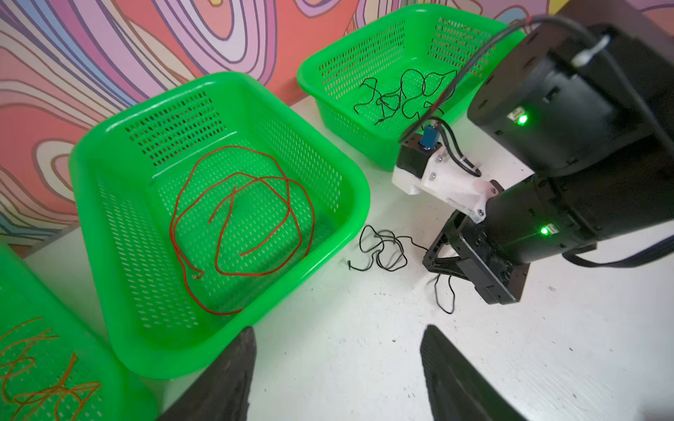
the green basket near column 134, row 158 horizontal side vs hand: Left
the green basket near column 134, row 158 along-axis offset from fingertips: 30.2 cm
